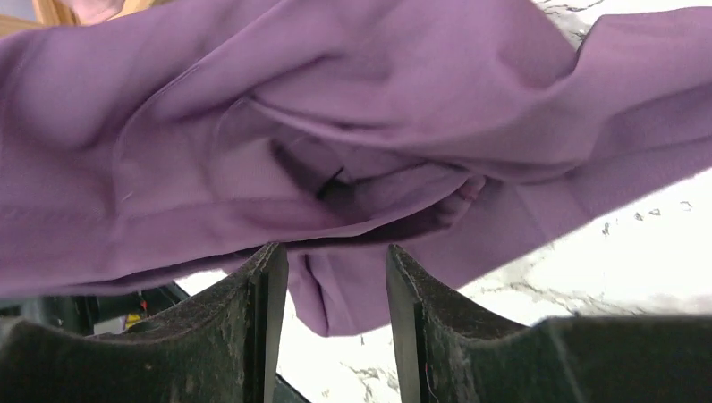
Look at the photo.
Identify the one closer to the camera: the skirt at column 343, row 289 or the spot at pixel column 207, row 340. Reply in plain English. Answer: For the skirt at column 343, row 289 versus the spot at pixel column 207, row 340, closer to the camera is the spot at pixel column 207, row 340.
Which object lies further away from the lens, the spot at pixel column 263, row 294 or the spot at pixel column 532, row 209? Reply in plain English. Answer: Of the spot at pixel column 263, row 294 and the spot at pixel column 532, row 209, the camera is farther from the spot at pixel column 532, row 209.
Assess if the spot at pixel column 648, row 63 is at a larger distance from the camera than the spot at pixel column 82, row 328. Reply YES or NO. Answer: NO
For the log: distance between the spot at pixel column 82, row 328 and the skirt at column 343, row 289? [metres] Reply in plain English. Answer: Measured point to point, the spot at pixel column 82, row 328 and the skirt at column 343, row 289 are 0.371 m apart.
Find the distance between the spot at pixel column 532, row 146 and the camera. [metres] Reply in plain English. Answer: The spot at pixel column 532, row 146 lies at roughly 0.191 m from the camera.
Give an estimate of the distance between the spot at pixel column 263, row 294 and the spot at pixel column 532, row 146. [metres] Reply in plain English. Answer: distance from the spot at pixel column 263, row 294 to the spot at pixel column 532, row 146 is roughly 0.150 m
